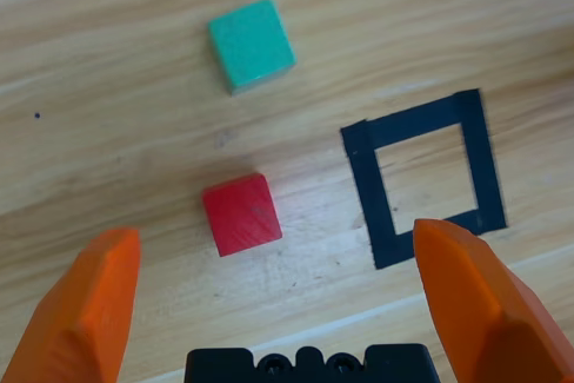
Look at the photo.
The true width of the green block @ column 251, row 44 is 42 mm.
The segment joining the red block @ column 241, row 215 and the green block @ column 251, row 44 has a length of 98 mm.
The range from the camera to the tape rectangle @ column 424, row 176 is 323 mm.
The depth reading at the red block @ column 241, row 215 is 275 mm.
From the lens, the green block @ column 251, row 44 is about 264 mm away.
